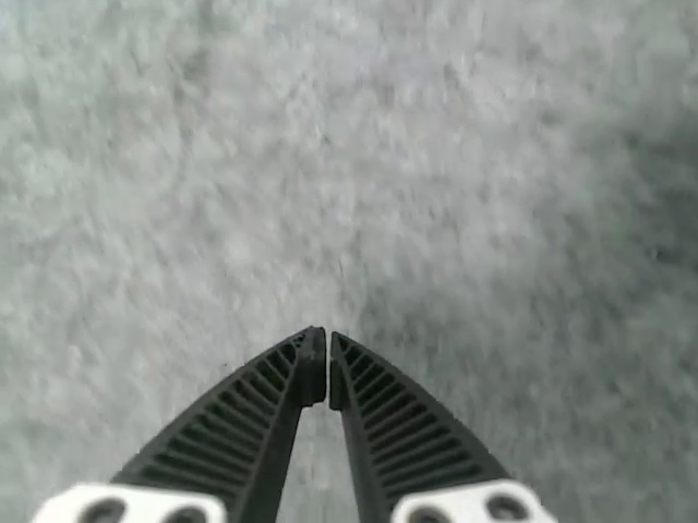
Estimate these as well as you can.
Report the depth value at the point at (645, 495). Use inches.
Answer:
Around 5 in
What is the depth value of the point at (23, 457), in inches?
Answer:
Around 6 in
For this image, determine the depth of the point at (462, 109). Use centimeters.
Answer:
Around 16 cm
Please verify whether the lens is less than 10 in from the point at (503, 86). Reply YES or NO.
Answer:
YES
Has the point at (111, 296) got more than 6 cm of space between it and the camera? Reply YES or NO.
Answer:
YES
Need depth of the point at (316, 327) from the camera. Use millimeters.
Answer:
Around 146 mm
